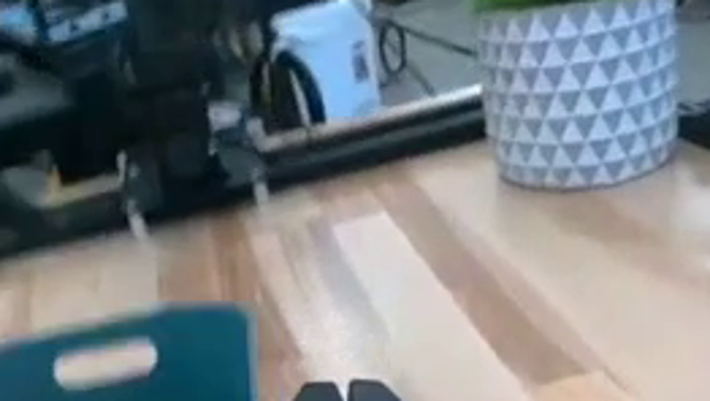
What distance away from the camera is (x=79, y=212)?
2.331ft

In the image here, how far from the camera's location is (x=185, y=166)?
28.51 inches

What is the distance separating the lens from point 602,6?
1.962ft

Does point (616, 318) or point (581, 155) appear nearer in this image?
point (616, 318)

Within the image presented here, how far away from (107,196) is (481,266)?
0.357 metres

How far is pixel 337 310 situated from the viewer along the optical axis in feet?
1.638

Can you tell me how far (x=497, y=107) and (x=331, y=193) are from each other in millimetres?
134

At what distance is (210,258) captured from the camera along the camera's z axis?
1.963 ft

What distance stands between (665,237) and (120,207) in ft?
1.355

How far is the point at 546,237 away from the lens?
54.0 cm

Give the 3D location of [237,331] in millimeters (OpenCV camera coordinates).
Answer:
(-53, 58, 381)

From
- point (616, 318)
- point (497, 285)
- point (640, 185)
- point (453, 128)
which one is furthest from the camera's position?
point (453, 128)

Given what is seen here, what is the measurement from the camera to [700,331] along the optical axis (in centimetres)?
42.1

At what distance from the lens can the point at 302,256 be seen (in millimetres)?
578

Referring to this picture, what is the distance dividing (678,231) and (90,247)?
1.328 ft

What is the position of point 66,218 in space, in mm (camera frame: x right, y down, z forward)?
(-240, 15, 709)

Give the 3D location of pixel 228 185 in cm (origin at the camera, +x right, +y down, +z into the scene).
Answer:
(-10.5, -1.1, 71.8)

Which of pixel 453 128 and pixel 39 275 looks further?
pixel 453 128

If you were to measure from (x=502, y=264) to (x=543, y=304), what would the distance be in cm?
5.5

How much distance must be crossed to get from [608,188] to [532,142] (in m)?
0.071

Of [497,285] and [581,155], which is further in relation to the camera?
[581,155]

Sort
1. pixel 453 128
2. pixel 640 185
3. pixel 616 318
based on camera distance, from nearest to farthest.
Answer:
pixel 616 318 < pixel 640 185 < pixel 453 128

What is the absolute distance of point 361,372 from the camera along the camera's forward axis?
439 millimetres
